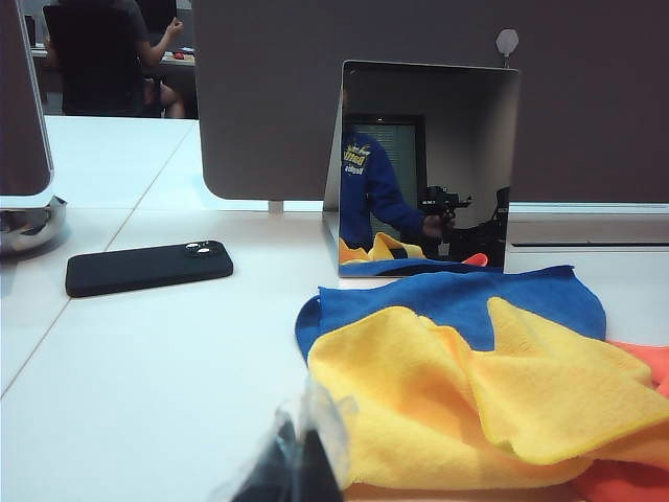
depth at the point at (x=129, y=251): 0.531m.
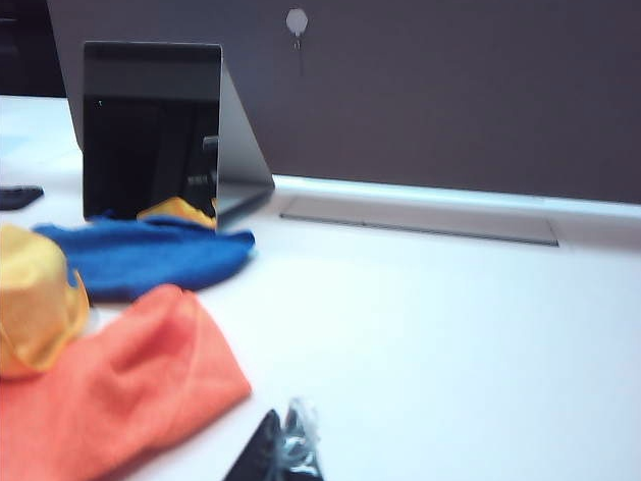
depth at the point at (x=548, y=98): 0.621m.
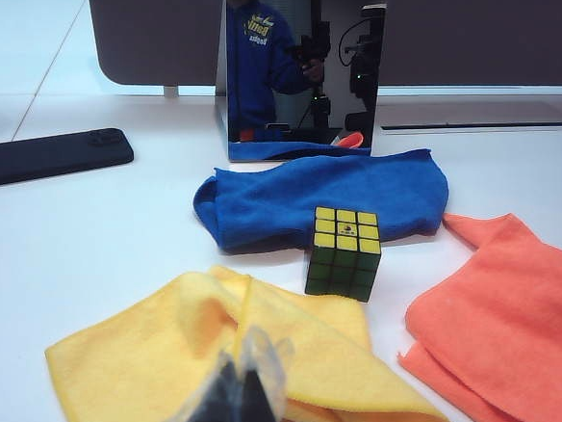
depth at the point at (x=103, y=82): 0.718m.
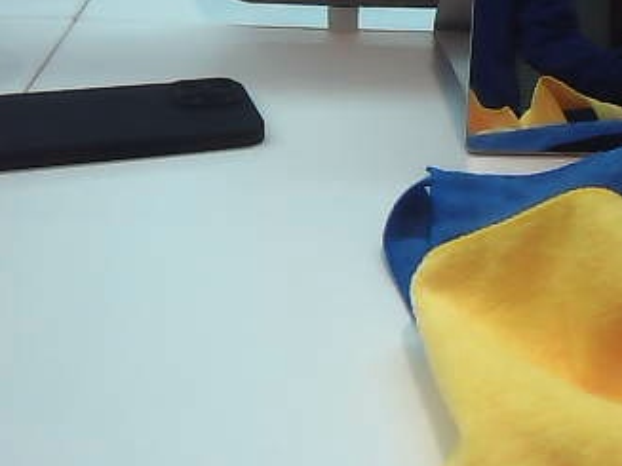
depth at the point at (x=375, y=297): 0.372m.
